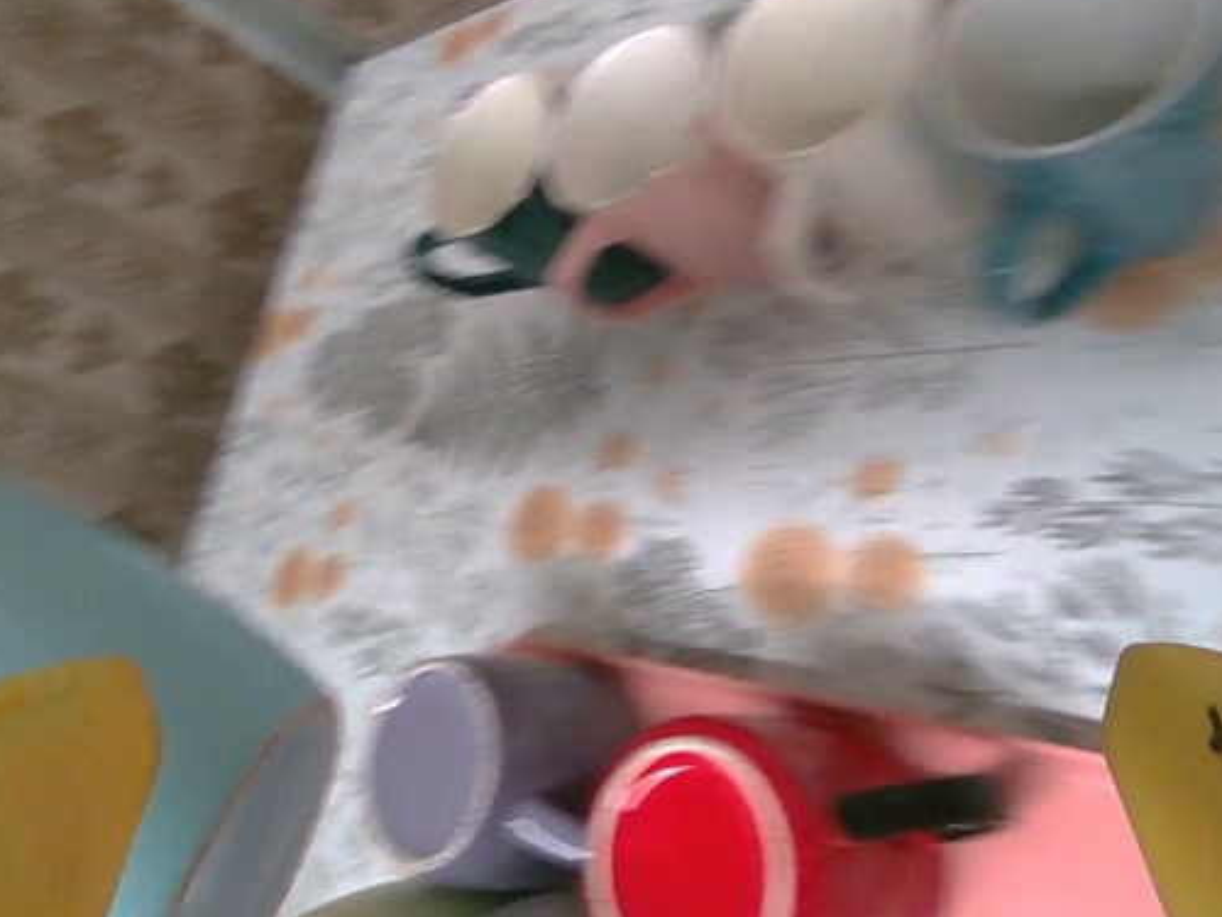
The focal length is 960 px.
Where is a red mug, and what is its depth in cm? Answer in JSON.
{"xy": [722, 817], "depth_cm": 27.4}
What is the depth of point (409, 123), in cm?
73.3
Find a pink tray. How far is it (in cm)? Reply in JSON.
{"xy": [1064, 861], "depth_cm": 28.7}
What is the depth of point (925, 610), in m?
0.346
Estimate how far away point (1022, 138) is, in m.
0.314
